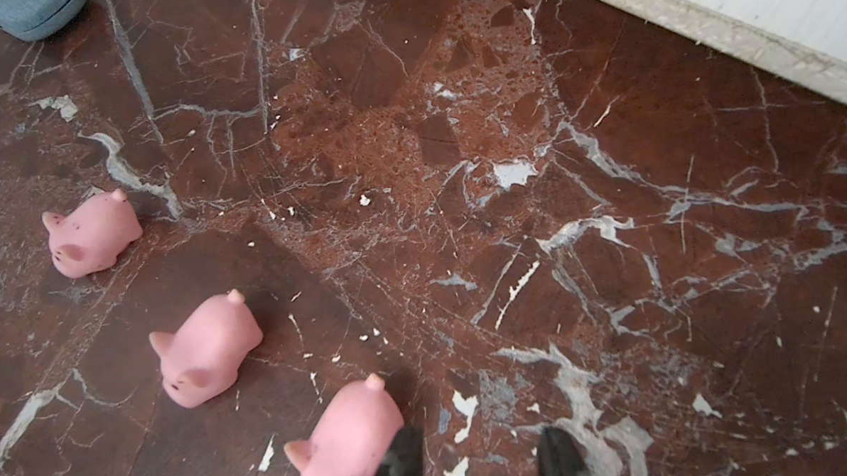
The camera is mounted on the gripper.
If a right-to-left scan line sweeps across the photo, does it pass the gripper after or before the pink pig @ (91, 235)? before
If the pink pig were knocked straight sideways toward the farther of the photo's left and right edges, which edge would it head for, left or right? right
